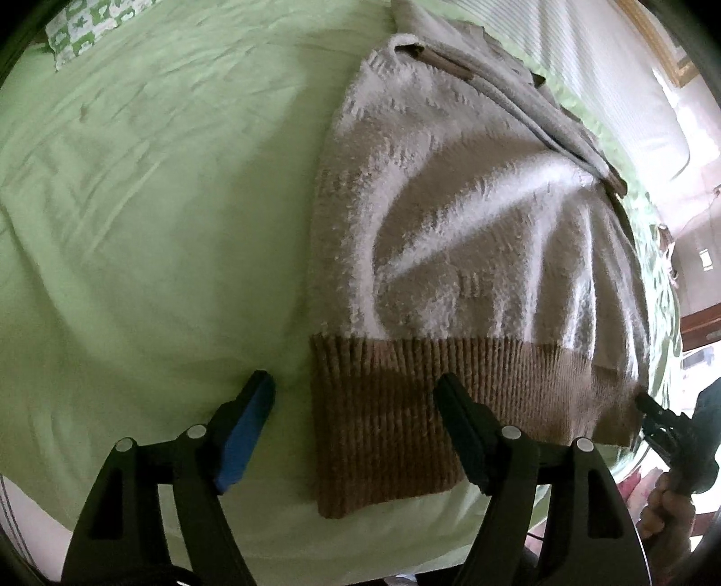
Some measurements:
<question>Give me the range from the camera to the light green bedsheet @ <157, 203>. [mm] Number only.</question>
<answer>121</answer>
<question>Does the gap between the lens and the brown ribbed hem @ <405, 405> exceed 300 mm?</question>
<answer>no</answer>
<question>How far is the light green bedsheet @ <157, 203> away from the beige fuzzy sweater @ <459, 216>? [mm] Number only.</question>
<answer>187</answer>
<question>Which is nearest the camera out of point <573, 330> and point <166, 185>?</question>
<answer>point <166, 185></answer>
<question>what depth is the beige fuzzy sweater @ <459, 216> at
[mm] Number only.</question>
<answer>170</answer>
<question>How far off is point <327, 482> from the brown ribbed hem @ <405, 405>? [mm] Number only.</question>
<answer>54</answer>
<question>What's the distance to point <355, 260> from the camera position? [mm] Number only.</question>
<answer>130</answer>
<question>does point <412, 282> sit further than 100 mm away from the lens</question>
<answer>yes</answer>
